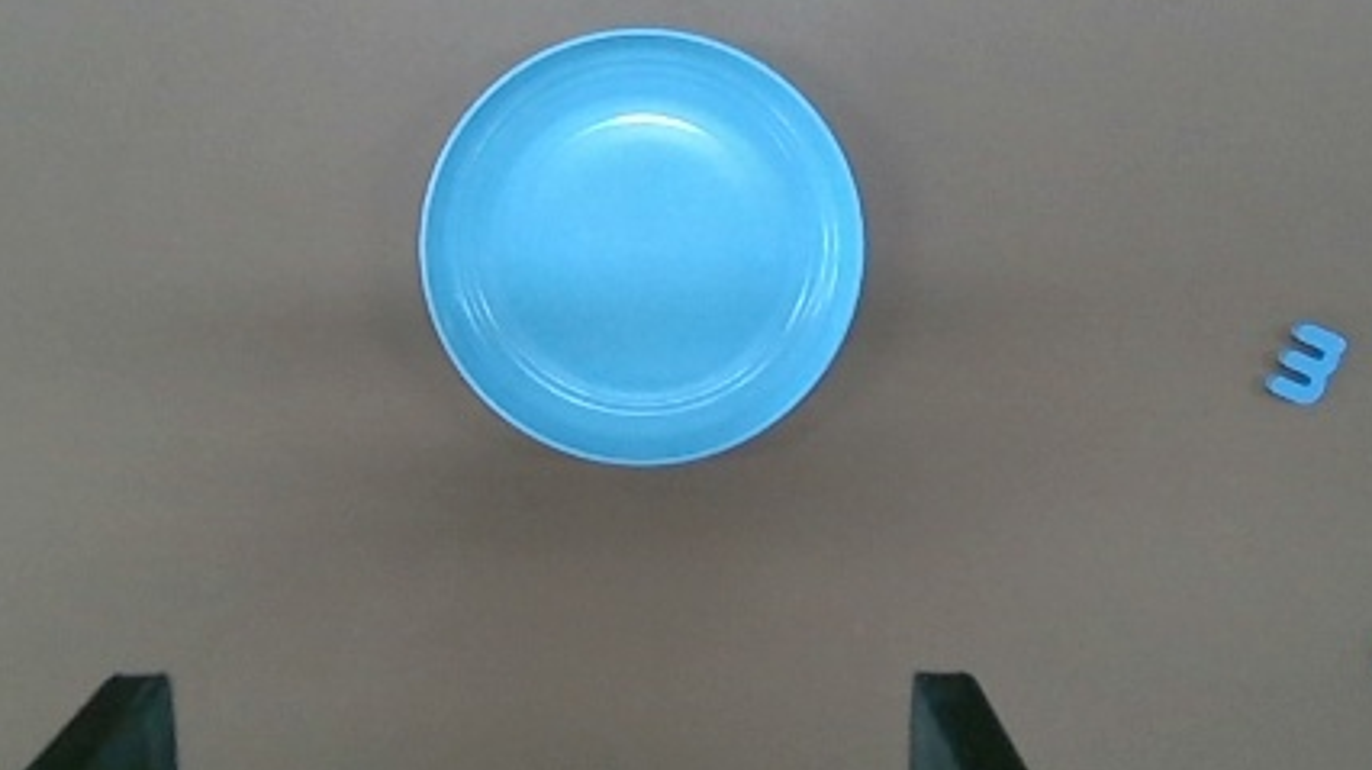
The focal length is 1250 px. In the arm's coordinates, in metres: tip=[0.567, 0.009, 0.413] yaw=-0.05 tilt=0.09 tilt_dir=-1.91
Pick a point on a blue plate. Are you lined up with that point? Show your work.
Blue plate: at (639, 214)
Going straight down, the gripper lands at: (625, 208)
Offset right in the image ≈ 0.006 m
Offset up in the image ≈ -0.003 m
Image right, in the arm's axes = (cos(yaw), sin(yaw)) = (cos(-0.05), sin(-0.05)) = (0.999, -0.050)
Image up, in the arm's axes = (-sin(yaw), cos(yaw)) = (0.050, 0.999)
Move = offset right × image right + offset up × image up = 0.006 × (0.999, -0.050) + (-0.003) × (0.050, 0.999) = (0.006, -0.003) m
Goal = tip + move = (0.567, 0.009) + (0.006, -0.003) = (0.573, 0.006) m
Distance to move = √(0.006² + (-0.003)²) = 0.007 m
Lined up (within 0.02 m)? 0.007 < 0.02, so yes
